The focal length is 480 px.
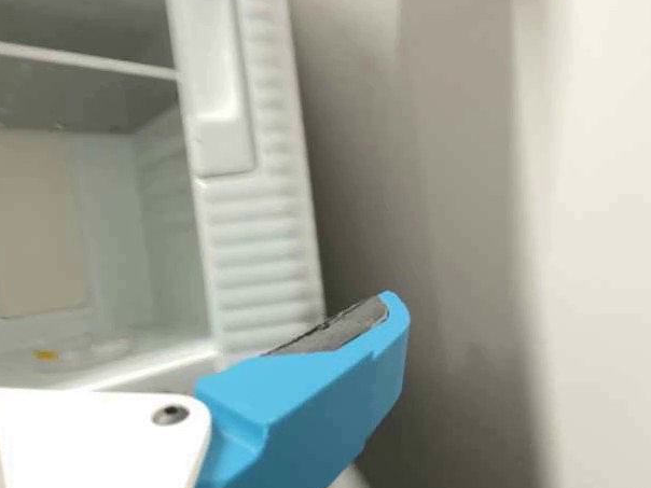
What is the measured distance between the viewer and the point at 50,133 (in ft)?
2.087

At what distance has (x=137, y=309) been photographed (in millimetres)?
694

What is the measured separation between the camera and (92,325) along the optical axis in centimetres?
65.7

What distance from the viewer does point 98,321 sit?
0.664 meters

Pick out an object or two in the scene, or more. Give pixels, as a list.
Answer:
- door (261,250)
